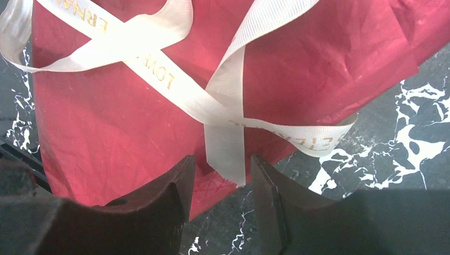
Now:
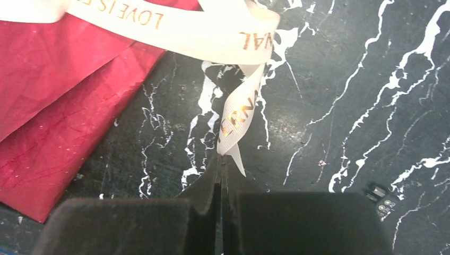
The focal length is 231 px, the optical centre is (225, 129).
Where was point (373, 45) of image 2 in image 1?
out of view
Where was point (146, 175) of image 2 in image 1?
[241, 233]
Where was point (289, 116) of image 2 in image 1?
hidden
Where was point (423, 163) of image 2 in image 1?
out of view
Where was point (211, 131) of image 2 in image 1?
hidden
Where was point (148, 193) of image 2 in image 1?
[240, 247]
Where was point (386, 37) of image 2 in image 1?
out of view
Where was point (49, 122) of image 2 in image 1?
hidden
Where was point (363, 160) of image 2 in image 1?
out of view
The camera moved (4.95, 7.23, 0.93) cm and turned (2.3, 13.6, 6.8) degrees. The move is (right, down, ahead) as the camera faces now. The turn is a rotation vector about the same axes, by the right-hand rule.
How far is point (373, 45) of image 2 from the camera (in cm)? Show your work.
Same point in image 1: out of view, so can't triangulate
Depth by eye ≈ 16.3 cm
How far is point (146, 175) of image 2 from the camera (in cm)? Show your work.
Same point in image 1: (241, 233)
Lens distortion: small
Corrected for the turn = (241, 233) rotated by (-2.3, -13.6, -6.8) degrees = (199, 246)
Parallax in y = 246 − 175 = 71 px
Pixels from centre = 246 − 129 = 117 px
Depth = (focal length × move down − pixels from centre × move ahead) / parallax = (231 × 7.23 − 117 × 0.93) / 71 = (1670.13 − 108.81) / 71 = 1561.32 / 71 = 22.0 cm
